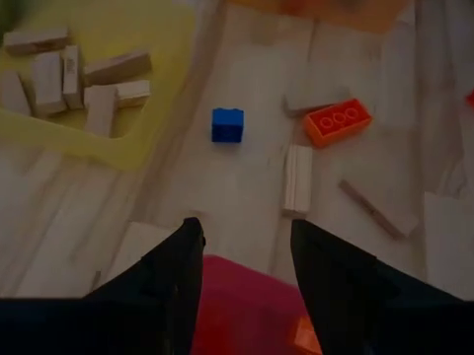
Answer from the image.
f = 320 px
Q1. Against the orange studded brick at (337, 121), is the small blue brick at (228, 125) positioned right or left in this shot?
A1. Left.

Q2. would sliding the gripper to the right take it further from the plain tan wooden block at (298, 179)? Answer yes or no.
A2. No.

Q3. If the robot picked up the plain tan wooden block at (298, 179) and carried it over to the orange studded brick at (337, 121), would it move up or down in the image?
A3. Up.

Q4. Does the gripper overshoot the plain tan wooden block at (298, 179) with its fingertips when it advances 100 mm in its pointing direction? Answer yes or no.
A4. No.

